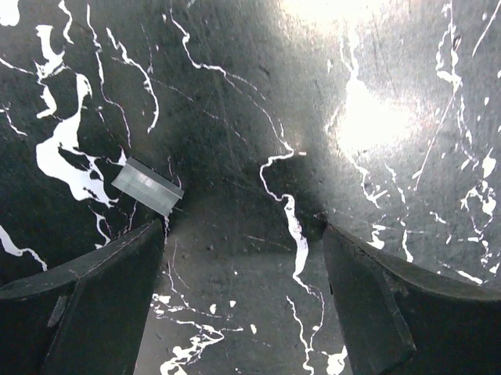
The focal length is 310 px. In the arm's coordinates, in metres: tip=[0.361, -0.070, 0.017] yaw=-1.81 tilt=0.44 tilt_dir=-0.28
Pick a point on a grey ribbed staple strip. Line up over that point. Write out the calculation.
Grey ribbed staple strip: at (136, 180)
Where the gripper would land: (240, 226)
Gap right in the image ≈ -0.046 m
Gap up in the image ≈ 0.026 m
Image right, in the arm's axes = (cos(yaw), sin(yaw)) = (cos(-1.81), sin(-1.81)) = (-0.237, -0.972)
Image up, in the arm's axes = (-sin(yaw), cos(yaw)) = (0.972, -0.237)
Move = gap right × image right + gap up × image up = -0.046 × (-0.237, -0.972) + 0.026 × (0.972, -0.237) = (0.036, 0.039) m
Goal = tip + move = (0.361, -0.070) + (0.036, 0.039) = (0.397, -0.031) m
Length of the move = √(0.036² + 0.039²) = 0.053 m
Already lined up (within 0.02 m)? 0.053 ≥ 0.02, so no
